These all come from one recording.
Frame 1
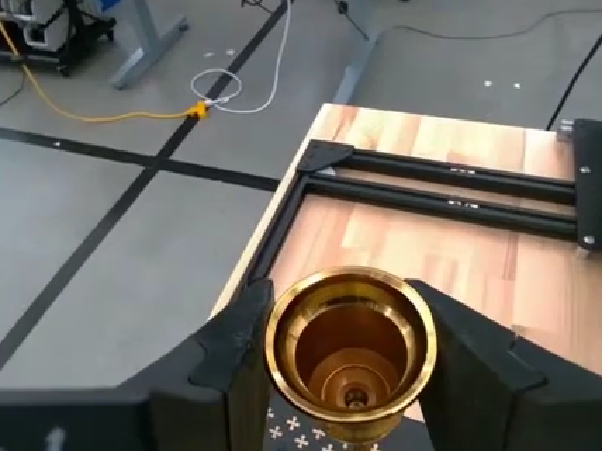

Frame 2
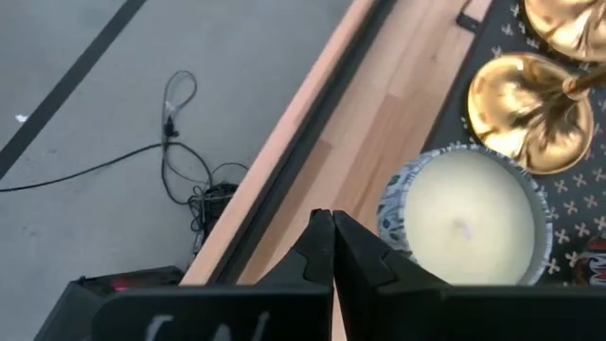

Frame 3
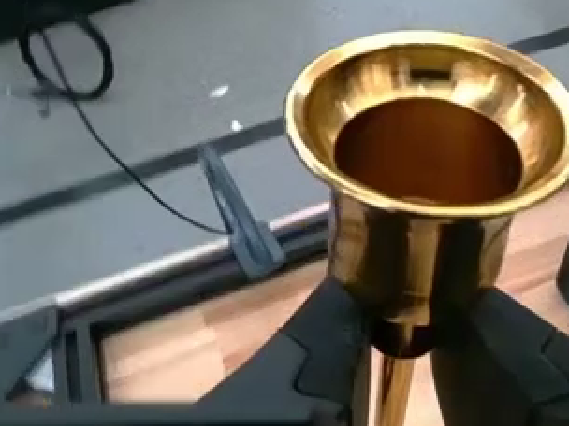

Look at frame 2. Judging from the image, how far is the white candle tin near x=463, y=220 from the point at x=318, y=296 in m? 0.10 meters.
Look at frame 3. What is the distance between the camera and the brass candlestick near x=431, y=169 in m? 0.09 meters.
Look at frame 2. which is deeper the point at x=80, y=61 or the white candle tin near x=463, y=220 The point at x=80, y=61.
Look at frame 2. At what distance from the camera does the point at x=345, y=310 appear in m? 0.08 meters.
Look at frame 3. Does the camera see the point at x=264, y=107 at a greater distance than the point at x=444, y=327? Yep.
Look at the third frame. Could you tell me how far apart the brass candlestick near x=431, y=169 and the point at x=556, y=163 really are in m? 0.03 meters.
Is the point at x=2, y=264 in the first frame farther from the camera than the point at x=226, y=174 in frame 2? Yep.
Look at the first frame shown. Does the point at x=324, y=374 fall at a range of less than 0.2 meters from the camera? Yep.
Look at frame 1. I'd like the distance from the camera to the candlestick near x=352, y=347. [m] 0.10 meters.
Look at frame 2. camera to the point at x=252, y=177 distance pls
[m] 0.28 meters.
